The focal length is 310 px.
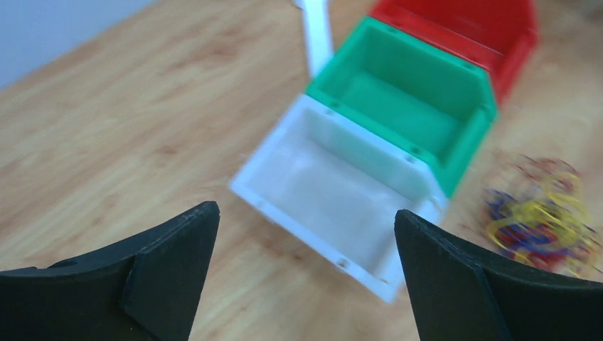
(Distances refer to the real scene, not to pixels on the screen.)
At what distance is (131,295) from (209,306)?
274 mm

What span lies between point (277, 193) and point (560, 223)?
275mm

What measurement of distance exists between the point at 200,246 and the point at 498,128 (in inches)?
14.86

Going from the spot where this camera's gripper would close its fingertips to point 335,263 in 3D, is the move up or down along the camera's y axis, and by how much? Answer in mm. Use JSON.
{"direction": "down", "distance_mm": 56}

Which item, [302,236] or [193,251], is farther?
[302,236]

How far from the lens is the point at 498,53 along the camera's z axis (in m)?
0.401

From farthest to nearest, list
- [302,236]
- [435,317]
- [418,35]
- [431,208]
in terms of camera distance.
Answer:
[418,35]
[431,208]
[302,236]
[435,317]

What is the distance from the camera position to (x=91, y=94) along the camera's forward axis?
1.379ft

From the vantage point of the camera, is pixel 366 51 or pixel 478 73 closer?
pixel 478 73

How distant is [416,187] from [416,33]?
24.0cm

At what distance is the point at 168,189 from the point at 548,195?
0.438 meters

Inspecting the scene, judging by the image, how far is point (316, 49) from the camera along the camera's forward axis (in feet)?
1.313

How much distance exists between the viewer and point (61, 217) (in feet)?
1.194

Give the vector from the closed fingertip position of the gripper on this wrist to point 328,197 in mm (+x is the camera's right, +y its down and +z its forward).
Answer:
(26, 8, 202)

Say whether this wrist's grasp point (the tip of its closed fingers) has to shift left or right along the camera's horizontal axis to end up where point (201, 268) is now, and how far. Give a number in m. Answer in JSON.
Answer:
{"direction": "left", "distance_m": 0.044}

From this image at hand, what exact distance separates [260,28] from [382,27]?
0.632 feet

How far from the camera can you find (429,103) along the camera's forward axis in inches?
14.92

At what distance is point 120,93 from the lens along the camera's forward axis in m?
0.419

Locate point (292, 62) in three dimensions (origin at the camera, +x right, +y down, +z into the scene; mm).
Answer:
(-20, -151, 419)

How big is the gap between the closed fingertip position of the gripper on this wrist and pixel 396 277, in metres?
0.178

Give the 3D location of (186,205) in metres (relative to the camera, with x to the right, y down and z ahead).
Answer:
(-0.141, 0.038, 0.360)

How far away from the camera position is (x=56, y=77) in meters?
0.434

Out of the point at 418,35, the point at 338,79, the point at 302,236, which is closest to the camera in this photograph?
the point at 302,236

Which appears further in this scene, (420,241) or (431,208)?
(431,208)

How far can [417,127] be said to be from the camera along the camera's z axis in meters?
0.373

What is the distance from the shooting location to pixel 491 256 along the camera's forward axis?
8.9 centimetres

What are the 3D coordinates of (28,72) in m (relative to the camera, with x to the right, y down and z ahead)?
(-0.403, -0.146, 0.438)
